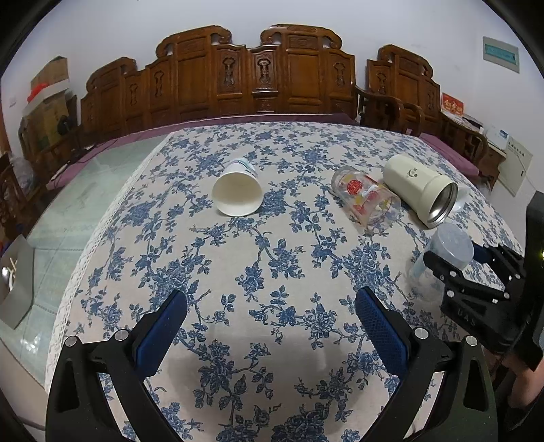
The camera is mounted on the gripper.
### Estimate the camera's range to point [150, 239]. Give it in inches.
10.5

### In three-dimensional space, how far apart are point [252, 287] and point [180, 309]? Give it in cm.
12.3

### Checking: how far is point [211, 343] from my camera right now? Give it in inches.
6.8

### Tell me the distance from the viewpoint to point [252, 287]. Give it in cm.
22.0

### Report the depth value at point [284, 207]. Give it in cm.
31.2

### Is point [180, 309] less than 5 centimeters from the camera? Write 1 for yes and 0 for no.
0

